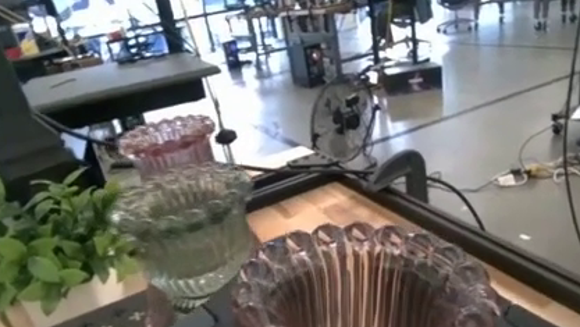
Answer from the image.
Prompt: how much further does the gripper need to advance to be level with the plant
[1] 213 millimetres
[2] 468 millimetres
[3] 1026 millimetres
[4] 97 millimetres
Response: 1

Prompt: Is the tool tip left of the plant?
[1] No
[2] Yes
Response: 1

